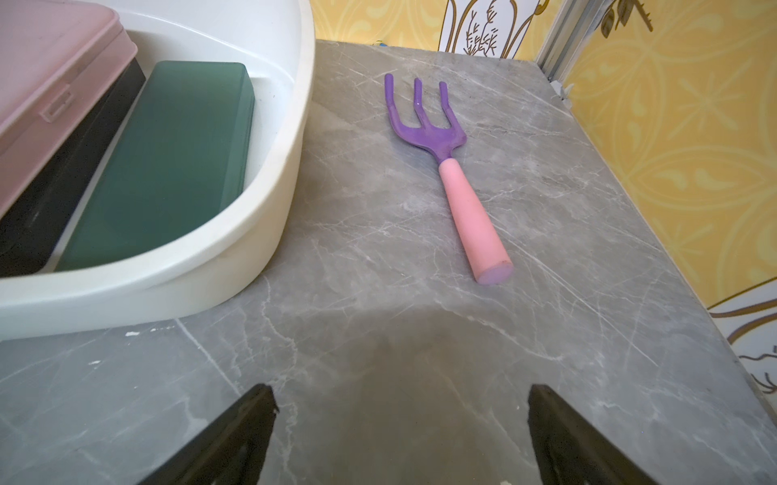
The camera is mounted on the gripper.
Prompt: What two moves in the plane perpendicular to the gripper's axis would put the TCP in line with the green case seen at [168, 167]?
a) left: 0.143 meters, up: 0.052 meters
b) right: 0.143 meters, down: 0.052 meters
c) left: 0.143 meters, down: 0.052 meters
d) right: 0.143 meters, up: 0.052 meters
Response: a

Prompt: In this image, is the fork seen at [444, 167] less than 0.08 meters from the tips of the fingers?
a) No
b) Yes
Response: a

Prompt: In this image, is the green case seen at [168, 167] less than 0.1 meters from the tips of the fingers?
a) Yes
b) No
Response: b

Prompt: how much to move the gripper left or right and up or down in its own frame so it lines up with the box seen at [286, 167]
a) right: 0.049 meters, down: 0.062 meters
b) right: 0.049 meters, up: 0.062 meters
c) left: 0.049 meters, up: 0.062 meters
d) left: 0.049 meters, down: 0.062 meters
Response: c

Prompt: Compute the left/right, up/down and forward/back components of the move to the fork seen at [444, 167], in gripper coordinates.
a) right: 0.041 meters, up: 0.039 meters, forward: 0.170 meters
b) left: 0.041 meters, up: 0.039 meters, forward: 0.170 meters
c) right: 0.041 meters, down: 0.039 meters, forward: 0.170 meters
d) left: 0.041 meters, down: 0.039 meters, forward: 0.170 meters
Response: a

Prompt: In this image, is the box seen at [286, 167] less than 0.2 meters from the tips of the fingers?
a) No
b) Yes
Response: b

